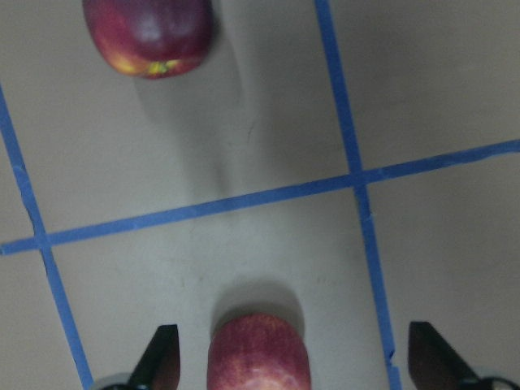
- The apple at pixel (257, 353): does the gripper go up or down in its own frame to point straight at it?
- It's down.
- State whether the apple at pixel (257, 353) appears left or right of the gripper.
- From what I can see, left.
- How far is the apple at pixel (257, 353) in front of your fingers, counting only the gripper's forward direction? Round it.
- Still 9 centimeters.
